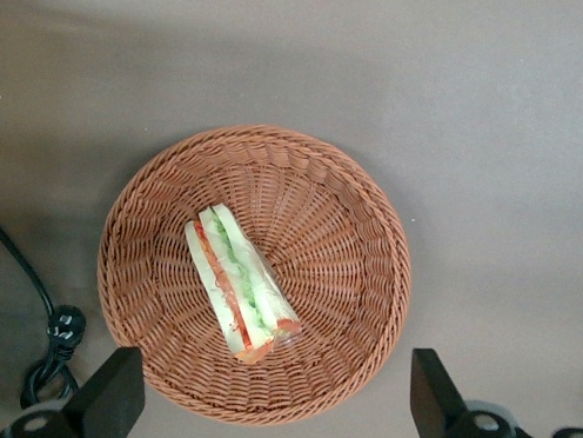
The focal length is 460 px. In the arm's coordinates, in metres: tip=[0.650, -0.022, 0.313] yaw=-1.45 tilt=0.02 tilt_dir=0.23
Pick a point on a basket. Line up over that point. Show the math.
Basket: pixel (314, 254)
Where the gripper would land: (301, 218)
Offset right in the picture ≈ 0.012 m
Offset up in the picture ≈ -0.039 m
Picture right, in the arm's axes = (cos(yaw), sin(yaw)) = (cos(-1.45), sin(-1.45)) = (0.121, -0.993)
Picture up, in the arm's axes = (-sin(yaw), cos(yaw)) = (0.993, 0.121)
Move = offset right × picture right + offset up × picture up = 0.012 × (0.121, -0.993) + (-0.039) × (0.993, 0.121) = (-0.037, -0.017) m
Goal = tip + move = (0.650, -0.022) + (-0.037, -0.017) = (0.613, -0.039) m
Distance to move = √((-0.037)² + (-0.017)²) = 0.041 m
Lined up before the move (within 0.02 m)? 0.041 ≥ 0.02, so no
